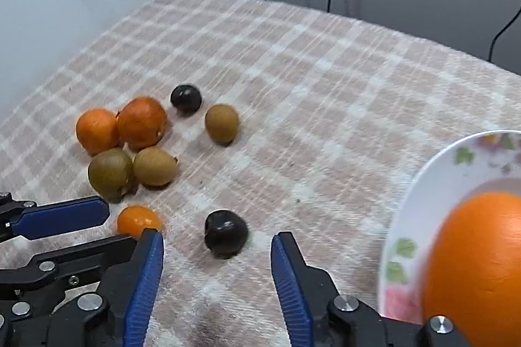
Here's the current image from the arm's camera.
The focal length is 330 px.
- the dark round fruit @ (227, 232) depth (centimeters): 17.3
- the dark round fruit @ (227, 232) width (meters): 0.023
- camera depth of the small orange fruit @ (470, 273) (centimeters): 8.7
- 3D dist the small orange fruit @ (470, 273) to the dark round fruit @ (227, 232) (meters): 0.120
